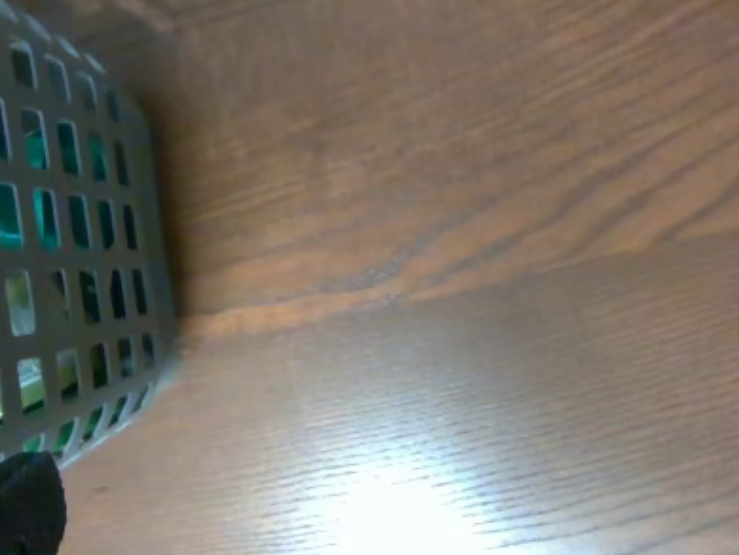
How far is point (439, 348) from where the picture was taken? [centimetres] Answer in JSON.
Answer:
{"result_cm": 35.6}
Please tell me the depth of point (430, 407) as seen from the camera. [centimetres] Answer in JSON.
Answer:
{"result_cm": 35.8}
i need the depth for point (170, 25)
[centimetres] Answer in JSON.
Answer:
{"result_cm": 39.2}
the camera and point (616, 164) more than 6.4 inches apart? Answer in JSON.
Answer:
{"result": true}
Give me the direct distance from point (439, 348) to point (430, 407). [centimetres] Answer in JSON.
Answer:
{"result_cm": 3.5}
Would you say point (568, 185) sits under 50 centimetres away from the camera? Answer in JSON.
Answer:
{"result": true}
